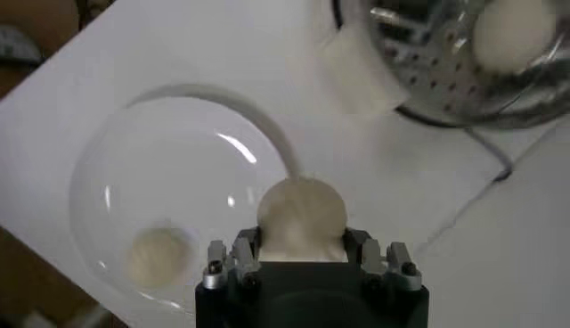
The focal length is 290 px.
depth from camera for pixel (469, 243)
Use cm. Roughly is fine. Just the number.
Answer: 47
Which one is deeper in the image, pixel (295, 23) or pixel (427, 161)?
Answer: pixel (427, 161)
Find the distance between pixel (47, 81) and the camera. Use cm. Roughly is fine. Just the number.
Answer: 40
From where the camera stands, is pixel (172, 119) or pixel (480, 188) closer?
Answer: pixel (172, 119)
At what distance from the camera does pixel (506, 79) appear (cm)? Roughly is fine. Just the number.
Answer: 33
